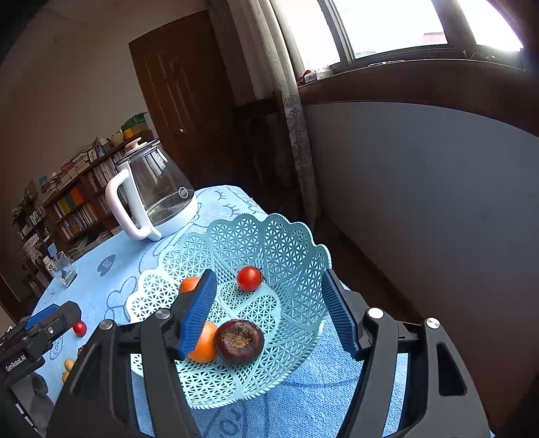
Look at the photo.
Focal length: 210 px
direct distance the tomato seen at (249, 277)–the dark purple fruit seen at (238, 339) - 76 millimeters.
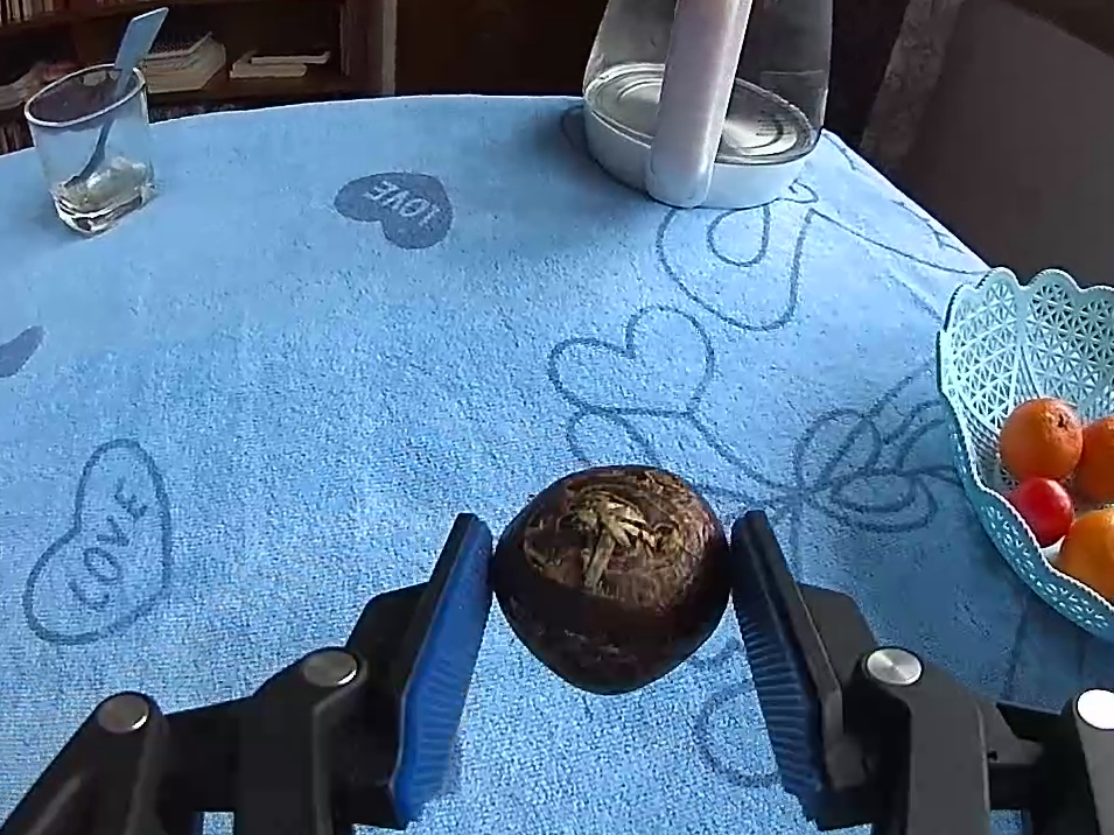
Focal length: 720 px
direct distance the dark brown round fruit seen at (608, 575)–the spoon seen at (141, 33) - 325 millimeters.
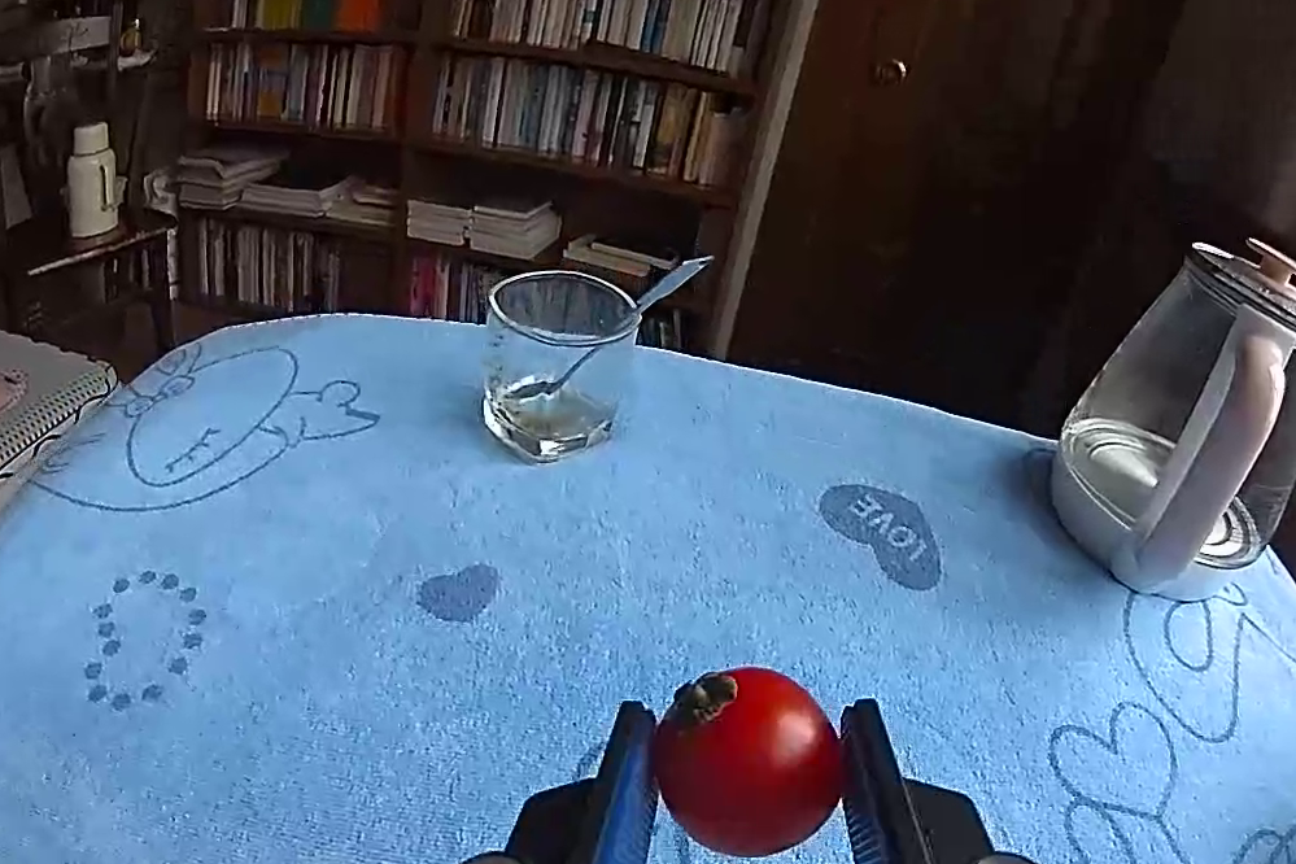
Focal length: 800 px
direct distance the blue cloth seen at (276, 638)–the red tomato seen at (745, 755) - 221 millimeters.
